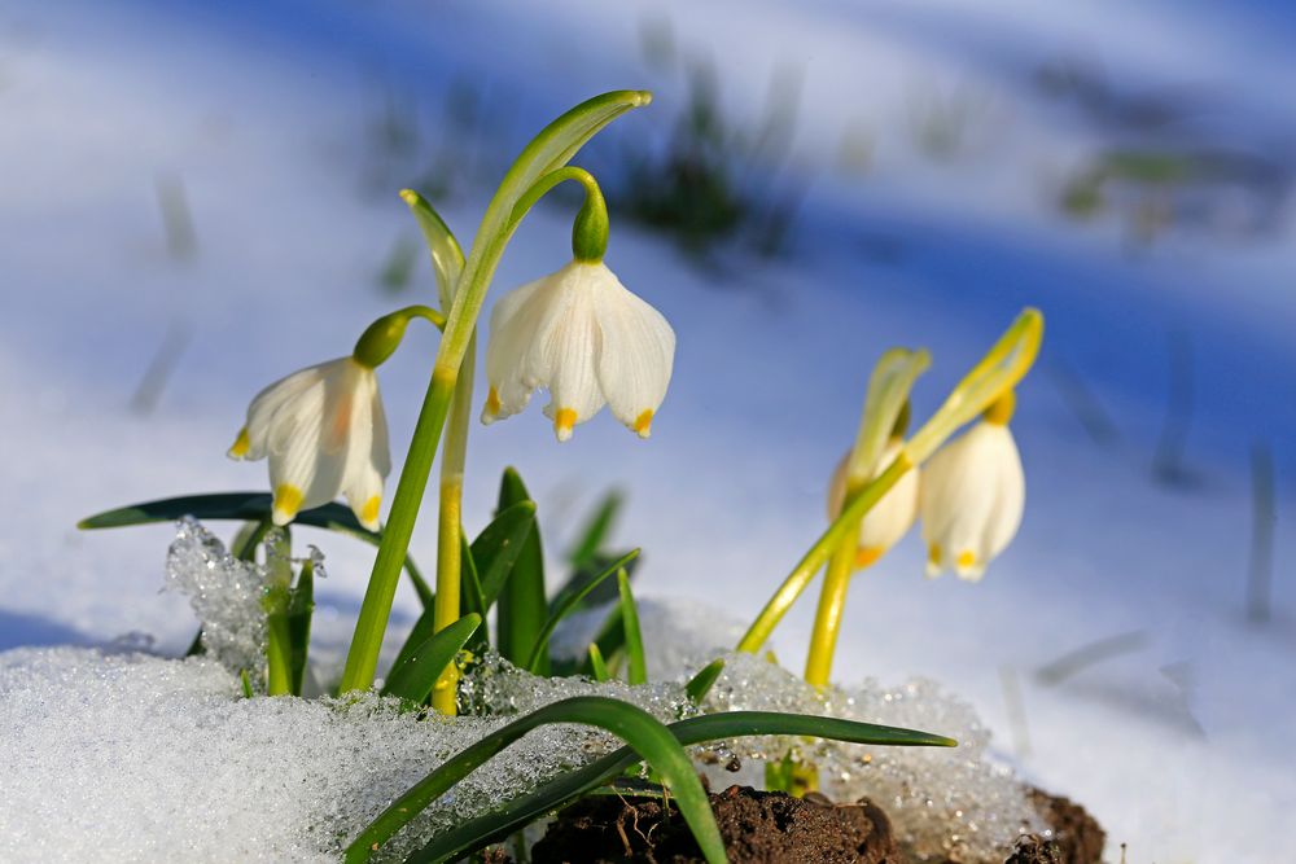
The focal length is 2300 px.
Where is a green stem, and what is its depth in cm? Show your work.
Pixel: (450, 360)
Edges: (341, 687), (600, 96)
Size in pixels = sqrt((600 - 341)^2 + (687 - 96)^2) = 645 px
Actual size: about 7.8 cm
Depth = focal length * actual size / size in pixels = 2300 * 7.8 / 645 = 27.8 cm
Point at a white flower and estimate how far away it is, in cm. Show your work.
Pixel: (578, 350)
Edges: (489, 342), (673, 358)
Size in pixels = sqrt((673 - 489)^2 + (358 - 342)^2) = 185 px
Actual size: about 2.2 cm
Depth = focal length * actual size / size in pixels = 2300 * 2.2 / 185 = 27.4 cm
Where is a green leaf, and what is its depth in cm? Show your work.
Pixel: (248, 513)
Edges: (77, 523), (411, 557)
Size in pixels = sqrt((411 - 77)^2 + (557 - 523)^2) = 336 px
Actual size: about 4.8 cm
Depth = focal length * actual size / size in pixels = 2300 * 4.8 / 336 = 32.9 cm
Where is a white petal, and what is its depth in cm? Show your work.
Pixel: (631, 352)
Edges: (605, 267), (647, 435)
Size in pixels = sqrt((647 - 605)^2 + (435 - 267)^2) = 173 px
Actual size: about 2.1 cm
Depth = focal length * actual size / size in pixels = 2300 * 2.1 / 173 = 27.9 cm
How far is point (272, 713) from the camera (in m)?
0.286
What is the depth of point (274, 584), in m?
0.310
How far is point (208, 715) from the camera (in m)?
0.286
